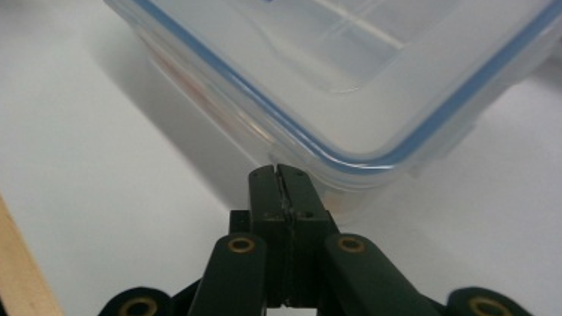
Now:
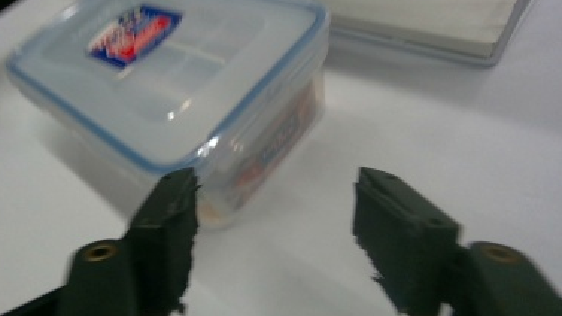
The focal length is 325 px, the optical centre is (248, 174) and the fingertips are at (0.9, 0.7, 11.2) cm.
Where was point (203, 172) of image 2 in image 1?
[394, 175]
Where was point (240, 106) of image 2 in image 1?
[450, 100]
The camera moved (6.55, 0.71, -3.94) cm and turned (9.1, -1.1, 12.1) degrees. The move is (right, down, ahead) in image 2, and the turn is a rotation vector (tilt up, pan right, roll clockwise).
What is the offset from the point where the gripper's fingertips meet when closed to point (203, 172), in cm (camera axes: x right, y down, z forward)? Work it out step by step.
Match in image 1: (394, 175)
Lens distortion: small
Without the rotation = (394, 175) rotated by (-9.1, 1.1, -12.1) degrees = (405, 195)
Disparity in x = 405 - 203 = 202 px
Pixels from centre = 405 - 248 = 157 px
Depth = (focal length * move right - pixels from centre * move ahead) / disparity = (325 * 6.55 - 157 * (-3.94)) / 202 = (2128.75 - (-618.58)) / 202 = 2747.33 / 202 = 13.6 cm
Right of the camera = (x - centre x) * depth / focal length = (203 - 248) * 13.6 / 325 = -1.9 cm
Down from the camera = (y - centre y) * depth / focal length = (172 - 174) * 13.6 / 325 = -0.1 cm
From the fingertips = (right, down, depth) - fingertips = (-1.9, -0.1, 13.6) - (0.9, 0.7, 11.2) = (-2.8, -0.8, 2.4) cm
Between the fingers? no
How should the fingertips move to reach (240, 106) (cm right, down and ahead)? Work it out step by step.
Match in image 1: (450, 100)
Lens distortion: small
Without the rotation = (450, 100) rotated by (-9.1, 1.1, -12.1) degrees = (438, 112)
Disparity in x = 438 - 240 = 198 px
Pixels from centre = 438 - 248 = 190 px
Depth = (focal length * move right - pixels from centre * move ahead) / disparity = (325 * 6.55 - 190 * (-3.94)) / 198 = (2128.75 - (-748.6)) / 198 = 2877.35 / 198 = 14.5 cm
Right of the camera = (x - centre x) * depth / focal length = (240 - 248) * 14.5 / 325 = -0.4 cm
Down from the camera = (y - centre y) * depth / focal length = (106 - 174) * 14.5 / 325 = -3.0 cm
From the fingertips = (right, down, depth) - fingertips = (-0.4, -3.0, 14.5) - (0.9, 0.7, 11.2) = (-1.3, -3.7, 3.3) cm
Between the fingers? no
